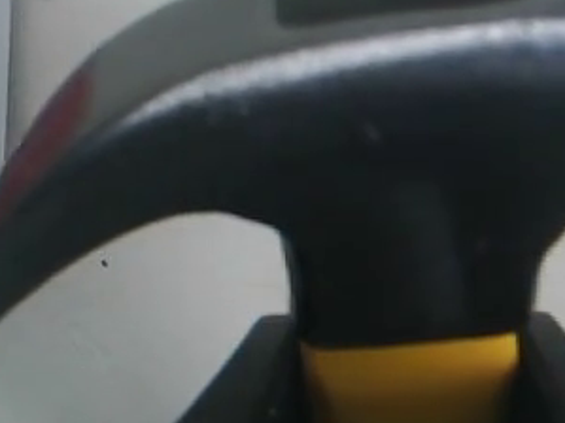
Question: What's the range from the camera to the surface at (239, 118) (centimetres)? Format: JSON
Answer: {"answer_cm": 7.8}

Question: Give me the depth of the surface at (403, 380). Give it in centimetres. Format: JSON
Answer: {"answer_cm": 9.7}

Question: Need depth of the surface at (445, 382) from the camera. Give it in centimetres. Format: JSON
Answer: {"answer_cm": 9.7}

